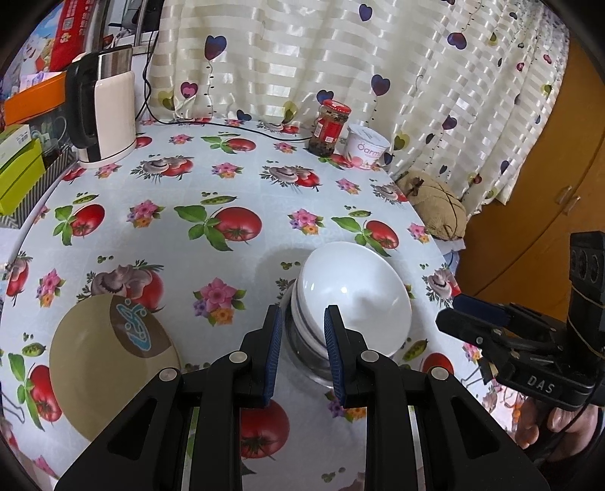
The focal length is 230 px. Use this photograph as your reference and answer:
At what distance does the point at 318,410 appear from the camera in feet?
0.63

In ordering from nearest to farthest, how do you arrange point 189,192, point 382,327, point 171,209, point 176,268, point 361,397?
1. point 361,397
2. point 382,327
3. point 176,268
4. point 171,209
5. point 189,192

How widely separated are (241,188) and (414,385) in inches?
14.27

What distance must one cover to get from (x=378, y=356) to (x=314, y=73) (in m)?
0.61

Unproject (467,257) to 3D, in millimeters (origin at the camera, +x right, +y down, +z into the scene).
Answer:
(794, 15, 899)

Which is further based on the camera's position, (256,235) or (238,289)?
(256,235)

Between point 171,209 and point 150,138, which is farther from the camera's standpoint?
point 150,138

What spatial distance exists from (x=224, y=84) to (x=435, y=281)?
0.62m

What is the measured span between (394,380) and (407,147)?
771mm

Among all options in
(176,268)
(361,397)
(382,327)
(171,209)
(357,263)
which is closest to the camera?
(361,397)

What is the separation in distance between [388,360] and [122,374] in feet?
0.70

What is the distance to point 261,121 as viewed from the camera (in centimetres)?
55.6

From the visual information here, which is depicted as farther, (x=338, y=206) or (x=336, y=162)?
(x=336, y=162)

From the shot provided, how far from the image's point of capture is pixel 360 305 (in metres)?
0.20

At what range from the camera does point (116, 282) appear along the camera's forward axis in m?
0.20

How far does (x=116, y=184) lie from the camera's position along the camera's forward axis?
0.29 metres

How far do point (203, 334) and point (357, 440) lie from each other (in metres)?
0.19

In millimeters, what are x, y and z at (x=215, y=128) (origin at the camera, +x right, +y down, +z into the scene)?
(-210, -309, 488)

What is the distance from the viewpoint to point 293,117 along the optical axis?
0.55m

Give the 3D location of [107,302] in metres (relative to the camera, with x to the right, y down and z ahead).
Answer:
(-0.185, 0.046, 0.162)

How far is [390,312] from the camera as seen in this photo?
19.4 cm

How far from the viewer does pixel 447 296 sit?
0.34 m

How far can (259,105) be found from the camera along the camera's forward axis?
1.676 ft
